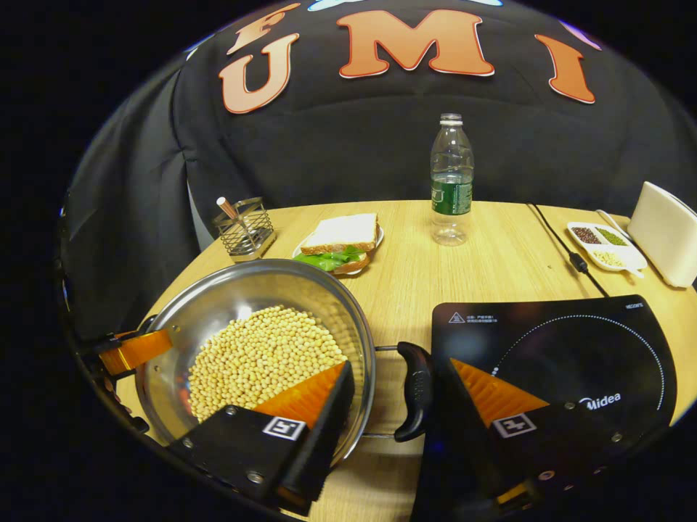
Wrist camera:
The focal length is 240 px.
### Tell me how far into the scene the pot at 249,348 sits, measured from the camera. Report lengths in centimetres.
Somewhere near 21 cm.

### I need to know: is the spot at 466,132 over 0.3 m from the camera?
yes

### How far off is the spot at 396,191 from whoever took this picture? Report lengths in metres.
Roughly 0.53 m.

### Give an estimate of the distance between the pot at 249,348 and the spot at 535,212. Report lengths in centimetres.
Around 55 cm.

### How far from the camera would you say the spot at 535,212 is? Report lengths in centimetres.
The camera is 35 cm from the spot at 535,212.

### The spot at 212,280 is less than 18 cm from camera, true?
no

